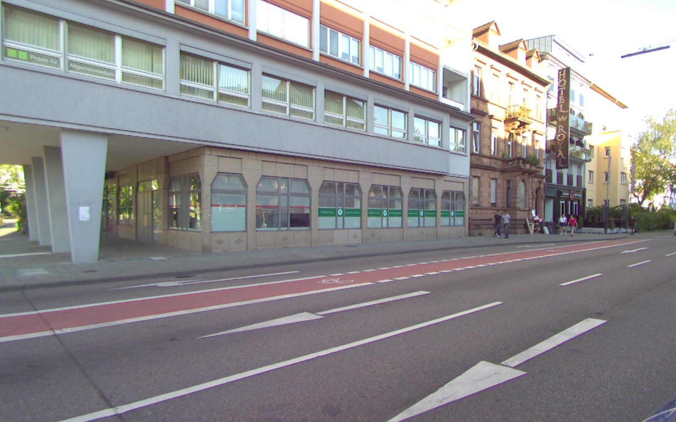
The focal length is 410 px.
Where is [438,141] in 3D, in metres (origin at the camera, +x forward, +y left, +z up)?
(26.01, -6.31, 4.19)

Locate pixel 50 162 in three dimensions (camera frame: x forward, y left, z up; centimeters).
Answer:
(1550, 1112, 180)

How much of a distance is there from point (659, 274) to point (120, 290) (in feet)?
43.8

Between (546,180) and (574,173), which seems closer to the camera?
(546,180)

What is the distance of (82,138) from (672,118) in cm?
6070

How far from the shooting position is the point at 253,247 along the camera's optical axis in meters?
16.8

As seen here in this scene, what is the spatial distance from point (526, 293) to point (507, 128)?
26.9 metres

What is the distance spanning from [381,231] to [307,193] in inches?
211

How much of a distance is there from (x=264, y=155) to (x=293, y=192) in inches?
84.7

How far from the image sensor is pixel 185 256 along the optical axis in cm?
1401

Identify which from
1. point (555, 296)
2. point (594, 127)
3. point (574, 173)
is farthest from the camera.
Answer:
point (594, 127)

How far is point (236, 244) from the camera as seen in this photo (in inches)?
645

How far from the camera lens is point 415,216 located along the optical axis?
24517 mm

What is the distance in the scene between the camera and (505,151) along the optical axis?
32.0m

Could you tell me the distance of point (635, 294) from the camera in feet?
26.6

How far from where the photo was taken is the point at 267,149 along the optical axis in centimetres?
1698

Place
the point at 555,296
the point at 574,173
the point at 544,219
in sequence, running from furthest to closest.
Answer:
1. the point at 574,173
2. the point at 544,219
3. the point at 555,296

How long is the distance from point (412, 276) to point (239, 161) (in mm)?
9076

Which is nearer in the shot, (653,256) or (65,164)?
(65,164)

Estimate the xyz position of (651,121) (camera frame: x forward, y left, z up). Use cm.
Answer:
(4783, -3569, 976)

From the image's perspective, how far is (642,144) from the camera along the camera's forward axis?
4961cm

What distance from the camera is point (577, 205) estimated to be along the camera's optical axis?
43191 mm

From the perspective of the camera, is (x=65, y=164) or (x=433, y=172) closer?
(x=65, y=164)
